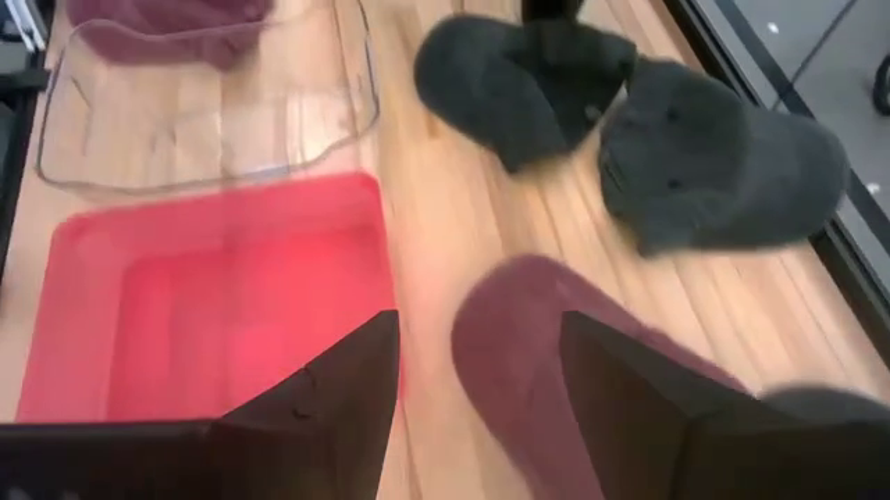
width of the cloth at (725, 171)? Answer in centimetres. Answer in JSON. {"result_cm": 14}
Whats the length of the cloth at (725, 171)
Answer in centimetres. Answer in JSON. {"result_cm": 20}
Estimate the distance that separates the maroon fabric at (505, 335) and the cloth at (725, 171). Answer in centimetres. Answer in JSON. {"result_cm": 24}
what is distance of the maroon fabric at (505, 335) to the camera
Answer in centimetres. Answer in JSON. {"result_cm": 34}
